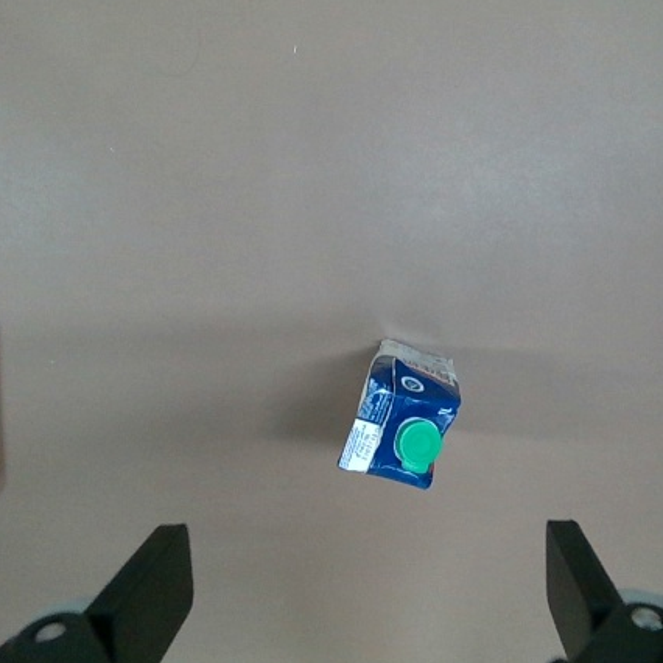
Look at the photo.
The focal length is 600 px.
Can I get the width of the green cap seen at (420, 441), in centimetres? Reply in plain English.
A grasp on the green cap seen at (420, 441) requires a jaw opening of about 3.1 centimetres.
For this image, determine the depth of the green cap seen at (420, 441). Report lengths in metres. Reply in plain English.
Looking through the camera, the green cap seen at (420, 441) is about 0.415 metres away.
